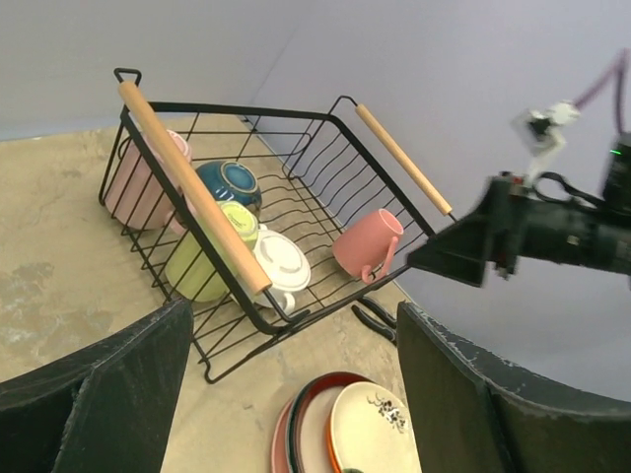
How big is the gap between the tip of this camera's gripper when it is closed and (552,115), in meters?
0.334

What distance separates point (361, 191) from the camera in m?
0.828

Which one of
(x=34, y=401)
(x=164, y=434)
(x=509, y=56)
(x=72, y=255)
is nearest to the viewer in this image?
(x=34, y=401)

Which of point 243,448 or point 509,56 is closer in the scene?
point 243,448

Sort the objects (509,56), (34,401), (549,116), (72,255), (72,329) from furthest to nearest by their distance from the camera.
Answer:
(509,56)
(72,255)
(72,329)
(549,116)
(34,401)

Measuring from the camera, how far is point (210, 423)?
1.496ft

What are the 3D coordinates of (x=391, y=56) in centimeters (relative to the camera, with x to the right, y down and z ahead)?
(13.9, -32.7, 77.3)

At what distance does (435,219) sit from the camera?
82.3 centimetres

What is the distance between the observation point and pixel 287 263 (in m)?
0.567

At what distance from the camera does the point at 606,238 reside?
1.173ft

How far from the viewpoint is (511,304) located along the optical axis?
0.807m

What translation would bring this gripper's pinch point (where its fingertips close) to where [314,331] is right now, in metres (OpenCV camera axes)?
(0.005, 0.116, 0.481)

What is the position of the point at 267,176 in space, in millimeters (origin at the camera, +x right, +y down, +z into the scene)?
(-91, -113, 805)

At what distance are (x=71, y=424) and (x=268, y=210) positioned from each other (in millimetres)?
683

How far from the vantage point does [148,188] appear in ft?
1.597

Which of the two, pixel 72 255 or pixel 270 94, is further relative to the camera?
pixel 270 94

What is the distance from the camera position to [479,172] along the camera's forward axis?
0.762 metres

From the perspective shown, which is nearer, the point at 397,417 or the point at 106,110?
the point at 397,417

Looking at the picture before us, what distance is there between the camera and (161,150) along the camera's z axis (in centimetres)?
38.6

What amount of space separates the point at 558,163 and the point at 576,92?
111 millimetres

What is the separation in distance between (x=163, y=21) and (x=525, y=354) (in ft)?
2.787

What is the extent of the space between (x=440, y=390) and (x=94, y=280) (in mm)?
477

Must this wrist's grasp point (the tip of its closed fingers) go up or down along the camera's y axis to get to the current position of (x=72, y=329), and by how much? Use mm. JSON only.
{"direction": "down", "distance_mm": 71}

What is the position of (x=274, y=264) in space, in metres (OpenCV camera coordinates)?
(-0.053, 0.037, 0.554)

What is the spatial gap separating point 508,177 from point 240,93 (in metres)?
0.654

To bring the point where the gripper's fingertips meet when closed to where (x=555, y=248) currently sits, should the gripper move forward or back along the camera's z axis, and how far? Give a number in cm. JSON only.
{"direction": "forward", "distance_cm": 23.3}

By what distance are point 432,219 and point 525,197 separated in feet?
1.490
